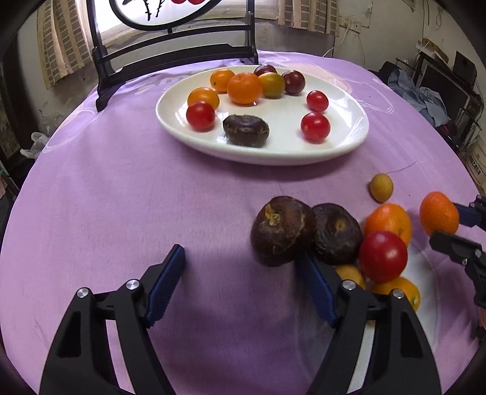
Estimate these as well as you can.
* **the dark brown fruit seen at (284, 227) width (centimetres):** 4.1
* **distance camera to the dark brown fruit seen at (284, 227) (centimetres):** 10.0
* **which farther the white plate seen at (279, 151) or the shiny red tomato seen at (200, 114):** shiny red tomato
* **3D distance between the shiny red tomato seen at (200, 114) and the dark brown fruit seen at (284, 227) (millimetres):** 136
